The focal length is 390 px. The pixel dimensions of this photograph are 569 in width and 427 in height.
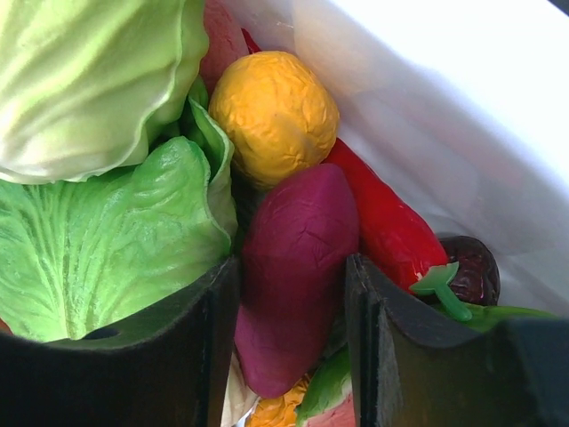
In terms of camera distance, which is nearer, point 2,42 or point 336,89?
point 2,42

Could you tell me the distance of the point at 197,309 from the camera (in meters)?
0.091

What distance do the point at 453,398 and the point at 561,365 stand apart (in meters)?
0.020

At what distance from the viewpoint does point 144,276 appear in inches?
5.25

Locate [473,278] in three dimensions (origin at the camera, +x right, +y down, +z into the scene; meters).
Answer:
(0.079, 0.027, 0.154)

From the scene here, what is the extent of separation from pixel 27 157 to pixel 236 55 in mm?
98

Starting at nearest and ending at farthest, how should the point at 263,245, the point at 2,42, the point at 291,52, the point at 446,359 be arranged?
1. the point at 446,359
2. the point at 2,42
3. the point at 263,245
4. the point at 291,52

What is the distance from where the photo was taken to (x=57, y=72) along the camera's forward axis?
9.9cm

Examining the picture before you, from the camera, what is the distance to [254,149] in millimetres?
150

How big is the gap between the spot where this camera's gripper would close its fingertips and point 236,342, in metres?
0.043

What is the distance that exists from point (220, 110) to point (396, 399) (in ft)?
0.400

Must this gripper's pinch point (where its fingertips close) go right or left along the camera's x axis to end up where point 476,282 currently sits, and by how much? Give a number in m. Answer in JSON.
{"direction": "right", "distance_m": 0.076}

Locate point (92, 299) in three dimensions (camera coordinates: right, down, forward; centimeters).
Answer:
(-6.7, 3.0, 14.0)

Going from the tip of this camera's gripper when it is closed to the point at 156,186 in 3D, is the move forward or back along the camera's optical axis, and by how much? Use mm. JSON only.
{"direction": "back", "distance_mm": 18}

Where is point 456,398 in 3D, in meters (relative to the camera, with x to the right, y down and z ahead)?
(0.021, 0.023, 0.046)

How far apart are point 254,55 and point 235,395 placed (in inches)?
5.66

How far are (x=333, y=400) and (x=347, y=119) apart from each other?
0.393 feet

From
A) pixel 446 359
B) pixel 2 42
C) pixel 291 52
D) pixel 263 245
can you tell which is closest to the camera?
pixel 446 359

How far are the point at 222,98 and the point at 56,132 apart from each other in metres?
0.062

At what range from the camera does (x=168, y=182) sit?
130mm

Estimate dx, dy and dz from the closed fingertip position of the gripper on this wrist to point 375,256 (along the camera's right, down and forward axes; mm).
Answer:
(35, -1, 10)

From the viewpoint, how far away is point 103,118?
0.112 metres

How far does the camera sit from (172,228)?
0.127 m

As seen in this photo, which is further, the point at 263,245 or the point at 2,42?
the point at 263,245

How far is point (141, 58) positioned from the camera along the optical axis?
0.359 ft

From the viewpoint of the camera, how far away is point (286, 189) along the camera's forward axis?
14.3 cm

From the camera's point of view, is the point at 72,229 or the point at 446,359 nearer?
the point at 446,359
